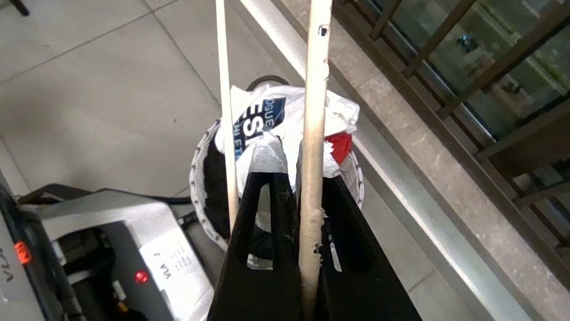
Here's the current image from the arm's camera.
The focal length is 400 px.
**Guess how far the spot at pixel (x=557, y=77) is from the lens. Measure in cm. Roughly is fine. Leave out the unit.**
74

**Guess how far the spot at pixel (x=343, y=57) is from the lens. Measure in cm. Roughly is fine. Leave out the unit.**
105

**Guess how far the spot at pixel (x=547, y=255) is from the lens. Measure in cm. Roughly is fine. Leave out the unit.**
91

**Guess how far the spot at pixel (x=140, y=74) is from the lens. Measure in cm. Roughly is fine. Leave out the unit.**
126

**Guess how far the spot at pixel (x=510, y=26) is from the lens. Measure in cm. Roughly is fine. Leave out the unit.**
75

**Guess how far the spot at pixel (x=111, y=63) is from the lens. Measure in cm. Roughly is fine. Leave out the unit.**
125

